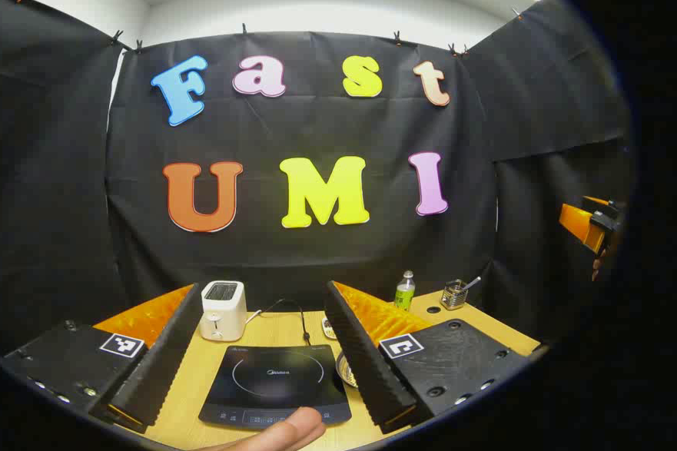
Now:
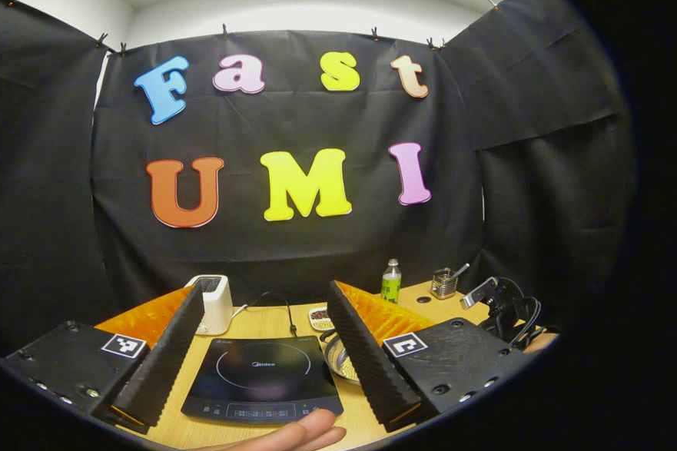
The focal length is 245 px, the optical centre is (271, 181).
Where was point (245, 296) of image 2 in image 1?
[259, 302]
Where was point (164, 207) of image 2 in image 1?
[181, 210]
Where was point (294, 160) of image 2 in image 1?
[314, 166]
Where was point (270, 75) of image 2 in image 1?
[292, 78]
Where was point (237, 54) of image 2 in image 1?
[258, 55]
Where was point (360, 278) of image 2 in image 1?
[368, 284]
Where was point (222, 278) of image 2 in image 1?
[238, 284]
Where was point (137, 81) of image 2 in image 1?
[154, 81]
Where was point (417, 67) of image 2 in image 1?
[439, 74]
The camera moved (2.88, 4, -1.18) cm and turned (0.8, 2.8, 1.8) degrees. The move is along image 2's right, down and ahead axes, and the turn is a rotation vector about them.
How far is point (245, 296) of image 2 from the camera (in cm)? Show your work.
In image 1: (259, 302)
Lens distortion: too large to triangulate
Estimated depth ≈ 85.5 cm
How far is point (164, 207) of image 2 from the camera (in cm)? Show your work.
In image 1: (181, 210)
Lens distortion: too large to triangulate
Estimated depth ≈ 88.0 cm
